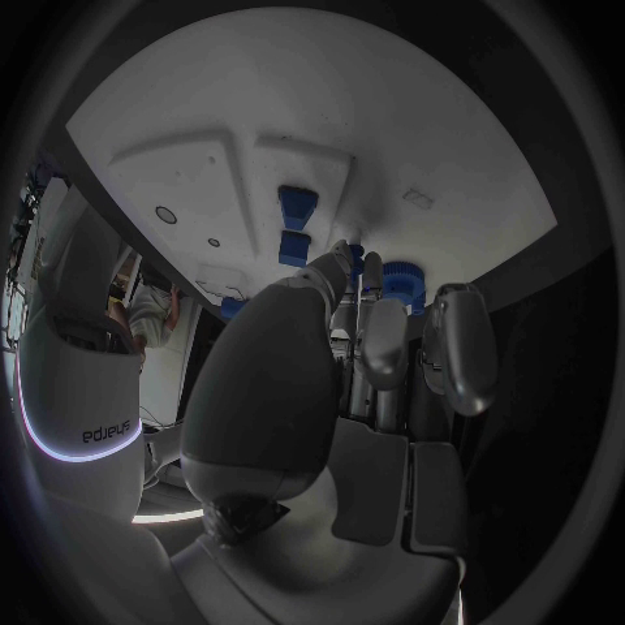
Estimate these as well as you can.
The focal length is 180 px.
Operator: What's the distance from my viewpoint to pixel (336, 181), in centimeters? Answer in JSON.
Robot: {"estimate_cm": 8.6}
Operator: Depth reading at pixel (417, 307), in centimeters? Answer in JSON.
Robot: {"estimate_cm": 17.9}
Operator: How far is pixel (410, 270) from where the picture was taken, in centimeters? Answer in JSON.
Robot: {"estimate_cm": 14.6}
Operator: How much distance separates the camera from pixel (267, 271), in centimeters? Answer in JSON.
Robot: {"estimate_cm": 20.7}
Operator: Checking: how far is pixel (192, 277) from my camera right now, in centimeters? Answer in JSON.
Robot: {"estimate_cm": 26.0}
